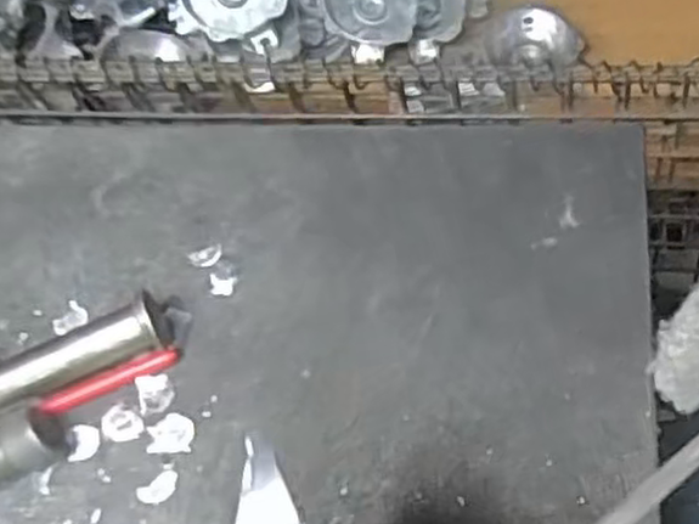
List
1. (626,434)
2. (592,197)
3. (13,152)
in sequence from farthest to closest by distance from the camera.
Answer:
(13,152), (592,197), (626,434)

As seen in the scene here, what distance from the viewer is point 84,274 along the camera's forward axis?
0.426 m

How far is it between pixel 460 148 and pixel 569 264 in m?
0.078

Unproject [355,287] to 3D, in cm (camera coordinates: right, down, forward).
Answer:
(0.4, 1.1, 39.1)

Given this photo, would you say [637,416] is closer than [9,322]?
Yes

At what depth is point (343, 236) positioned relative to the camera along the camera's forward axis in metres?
0.402

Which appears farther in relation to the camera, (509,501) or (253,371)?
(253,371)

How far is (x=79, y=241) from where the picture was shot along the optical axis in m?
0.433

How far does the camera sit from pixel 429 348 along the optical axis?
370mm

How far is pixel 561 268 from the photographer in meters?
0.370

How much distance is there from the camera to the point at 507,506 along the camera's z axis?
0.338 m

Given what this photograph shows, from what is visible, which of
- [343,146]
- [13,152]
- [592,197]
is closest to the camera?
[592,197]

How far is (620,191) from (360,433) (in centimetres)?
15.7

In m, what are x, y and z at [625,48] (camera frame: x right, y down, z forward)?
(0.398, -0.312, 1.193)

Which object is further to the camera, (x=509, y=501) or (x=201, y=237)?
(x=201, y=237)

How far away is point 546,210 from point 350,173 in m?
0.094

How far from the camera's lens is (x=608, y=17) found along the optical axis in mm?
1199

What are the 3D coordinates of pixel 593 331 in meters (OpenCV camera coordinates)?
(0.104, 0.030, 0.354)

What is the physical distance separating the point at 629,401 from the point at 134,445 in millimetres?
206

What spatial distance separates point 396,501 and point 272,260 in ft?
0.407

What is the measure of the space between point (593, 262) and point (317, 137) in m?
0.146

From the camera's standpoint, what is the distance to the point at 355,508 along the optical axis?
35.3 cm

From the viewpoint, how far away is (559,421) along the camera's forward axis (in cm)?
34.5
